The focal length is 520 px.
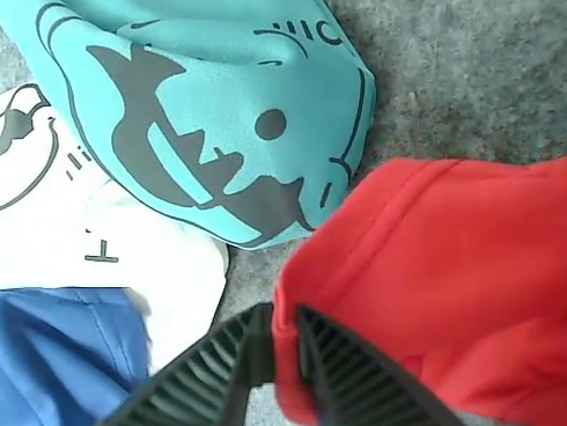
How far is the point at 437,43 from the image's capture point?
212 mm

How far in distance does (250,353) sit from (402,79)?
0.145m

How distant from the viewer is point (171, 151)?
0.574ft

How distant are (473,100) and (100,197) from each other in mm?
161

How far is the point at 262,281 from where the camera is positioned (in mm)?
239

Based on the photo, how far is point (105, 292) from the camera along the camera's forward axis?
0.803ft

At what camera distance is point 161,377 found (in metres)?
0.100

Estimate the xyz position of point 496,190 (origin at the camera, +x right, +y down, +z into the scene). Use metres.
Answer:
(0.061, -0.006, 0.146)

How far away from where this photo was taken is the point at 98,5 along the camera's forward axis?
0.190m

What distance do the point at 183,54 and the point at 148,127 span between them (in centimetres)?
2.6

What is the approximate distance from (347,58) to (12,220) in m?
0.172

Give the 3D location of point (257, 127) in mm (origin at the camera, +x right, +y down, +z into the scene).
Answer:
(-8, -27, 170)

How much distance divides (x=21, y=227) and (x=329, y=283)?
0.172 metres

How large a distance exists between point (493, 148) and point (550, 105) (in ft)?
0.082

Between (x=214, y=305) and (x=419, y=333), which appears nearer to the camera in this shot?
(x=419, y=333)

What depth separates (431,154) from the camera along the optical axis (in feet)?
0.695

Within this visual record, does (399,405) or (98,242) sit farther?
(98,242)

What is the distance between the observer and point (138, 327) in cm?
24.6

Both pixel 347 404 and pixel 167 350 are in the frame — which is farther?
pixel 167 350

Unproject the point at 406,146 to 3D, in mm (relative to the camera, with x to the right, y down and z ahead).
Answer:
(51, -28, 215)

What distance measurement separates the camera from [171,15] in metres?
0.187

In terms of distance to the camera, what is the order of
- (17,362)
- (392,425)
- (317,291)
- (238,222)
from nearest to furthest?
(392,425) < (317,291) < (238,222) < (17,362)

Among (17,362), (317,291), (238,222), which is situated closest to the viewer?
(317,291)
